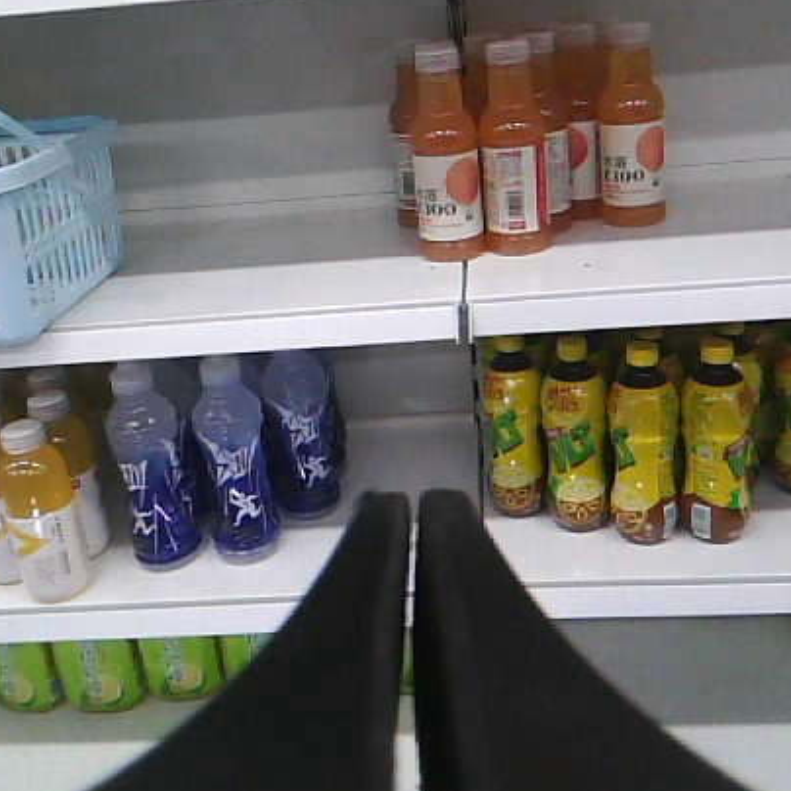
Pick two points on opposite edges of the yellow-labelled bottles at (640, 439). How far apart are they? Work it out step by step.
Physical size ≈ 6.2 cm
Edges: (611, 439), (676, 439)
Size in the image = 676 − 611 = 65 px
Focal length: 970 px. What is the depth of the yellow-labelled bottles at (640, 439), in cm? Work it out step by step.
Distance from the camera = focal length × physical size ÷ size in the image = 970 × 6.2 ÷ 65 = 92.5 cm
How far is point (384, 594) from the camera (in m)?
0.09
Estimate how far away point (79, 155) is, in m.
0.90
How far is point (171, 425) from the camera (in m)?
0.99
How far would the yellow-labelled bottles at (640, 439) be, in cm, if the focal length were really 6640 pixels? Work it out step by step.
Distance from the camera = focal length × physical size ÷ size in the image = 6640 × 6.2 ÷ 65 = 633.4 cm
